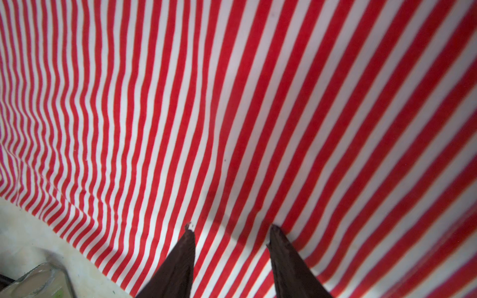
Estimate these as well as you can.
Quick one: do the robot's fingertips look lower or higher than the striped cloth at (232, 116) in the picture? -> Lower
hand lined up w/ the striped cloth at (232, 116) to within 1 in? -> No
